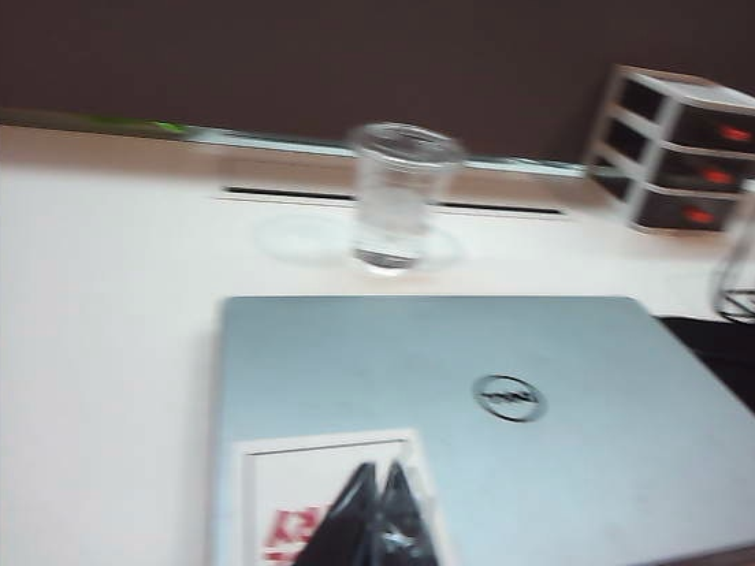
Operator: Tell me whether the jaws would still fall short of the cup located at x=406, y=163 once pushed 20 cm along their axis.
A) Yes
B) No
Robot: A)
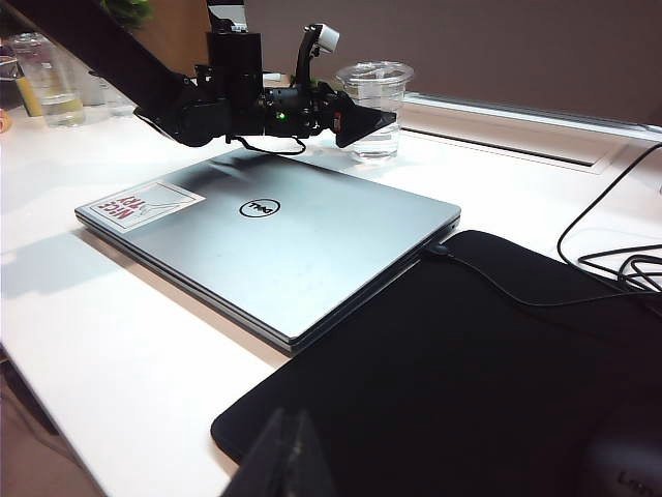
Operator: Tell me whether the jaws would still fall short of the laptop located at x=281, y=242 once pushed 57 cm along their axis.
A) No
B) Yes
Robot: A)
